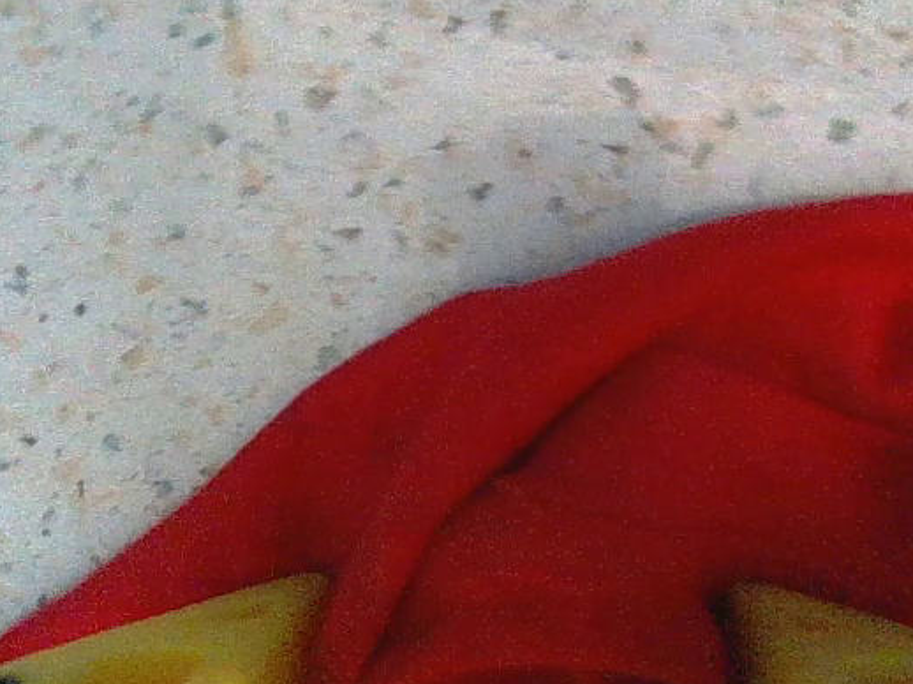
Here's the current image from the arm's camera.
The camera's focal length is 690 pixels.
What two moves in the plane perpendicular to the gripper's axis would put the TCP in line with the red cloth at x=822, y=401, in m?
Right: 0.035 m, then up: 0.032 m
